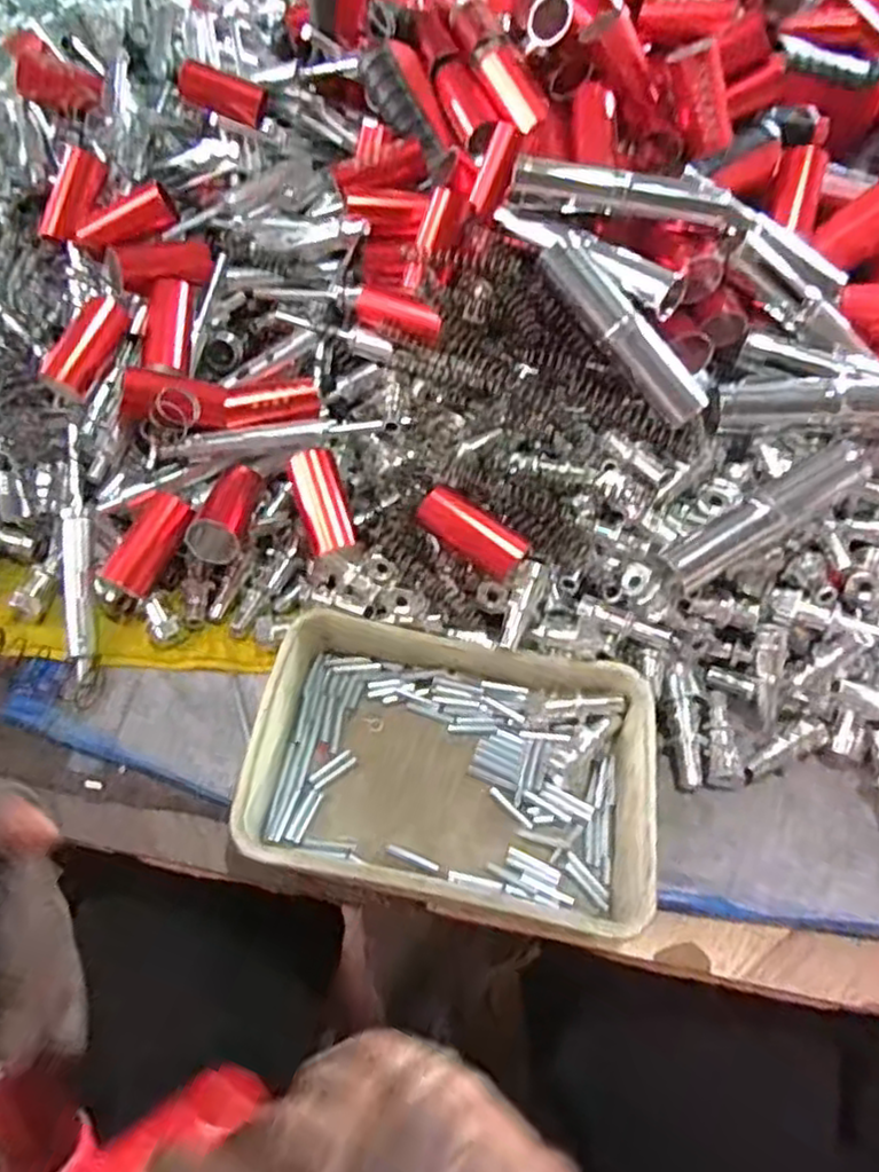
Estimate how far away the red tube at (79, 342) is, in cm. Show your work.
Edge pixels: (121, 302), (55, 392)
Physical size: about 6.8 cm
Size in pixels = sqrt((121 - 55)^2 + (392 - 302)^2) = 112 px
Focal length: about 770 px
Depth = focal length * physical size / size in pixels = 770 * 6.8 / 112 = 46.8 cm
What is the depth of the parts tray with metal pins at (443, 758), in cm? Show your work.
Edge pixels: (247, 744), (657, 821)
Physical size: about 22.0 cm
Size in pixels = sqrt((657 - 247)^2 + (821 - 744)^2) = 417 px
Depth = focal length * physical size / size in pixels = 770 * 22.0 / 417 = 40.6 cm
